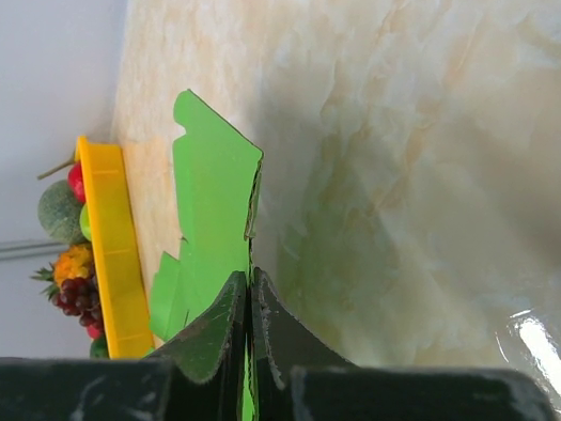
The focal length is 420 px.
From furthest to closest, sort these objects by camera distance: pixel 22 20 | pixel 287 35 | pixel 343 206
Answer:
pixel 22 20 → pixel 287 35 → pixel 343 206

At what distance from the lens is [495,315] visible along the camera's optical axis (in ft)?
0.48

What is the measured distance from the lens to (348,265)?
21.0cm

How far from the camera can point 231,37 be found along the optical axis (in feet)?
0.97

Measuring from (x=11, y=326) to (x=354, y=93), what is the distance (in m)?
0.92

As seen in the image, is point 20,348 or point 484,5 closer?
point 484,5

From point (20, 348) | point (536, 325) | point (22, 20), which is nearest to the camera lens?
point (536, 325)

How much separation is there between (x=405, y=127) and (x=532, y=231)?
0.06 m

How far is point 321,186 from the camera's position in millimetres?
224

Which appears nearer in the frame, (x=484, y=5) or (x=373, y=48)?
(x=484, y=5)

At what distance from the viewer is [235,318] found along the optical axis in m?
0.10

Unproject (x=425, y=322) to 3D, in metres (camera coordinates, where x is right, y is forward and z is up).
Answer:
(0.059, 0.171, -0.046)

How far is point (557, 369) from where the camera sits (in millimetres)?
130

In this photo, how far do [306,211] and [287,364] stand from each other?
16.9 cm

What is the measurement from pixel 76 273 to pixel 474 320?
66.0 centimetres

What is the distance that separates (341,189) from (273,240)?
0.08m

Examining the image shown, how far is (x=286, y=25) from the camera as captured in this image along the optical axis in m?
0.24

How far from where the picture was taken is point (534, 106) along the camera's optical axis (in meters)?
0.13

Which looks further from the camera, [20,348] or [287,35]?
[20,348]

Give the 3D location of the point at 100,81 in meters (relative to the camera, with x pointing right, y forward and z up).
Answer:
(-0.280, 0.644, 0.201)

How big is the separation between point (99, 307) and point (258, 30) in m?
0.50

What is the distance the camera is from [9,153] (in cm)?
68.8

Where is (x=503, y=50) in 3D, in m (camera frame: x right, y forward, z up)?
(0.071, 0.136, 0.051)
